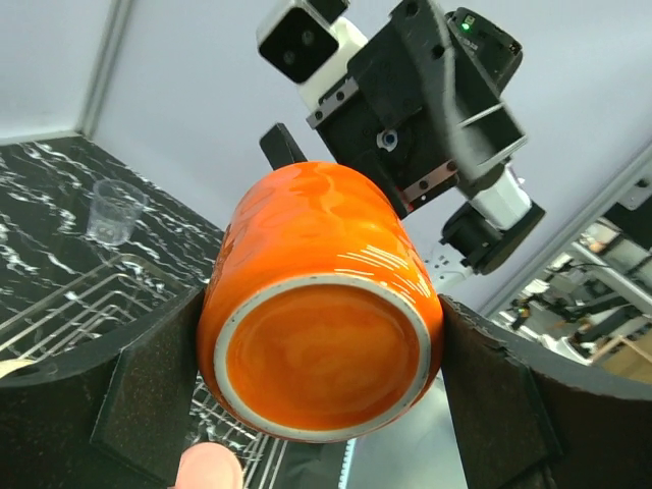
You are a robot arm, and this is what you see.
Query: At what distance from the camera does point x=508, y=385 appear?
Result: 8.8 centimetres
Query: Out of point x=541, y=394 and point x=359, y=54, which is closer in?
Result: point x=541, y=394
Query: Find the distance between point x=504, y=242 and the camera.
Result: 56.5 centimetres
Query: Quick one: depth of point x=346, y=80?
Result: 25.6 centimetres
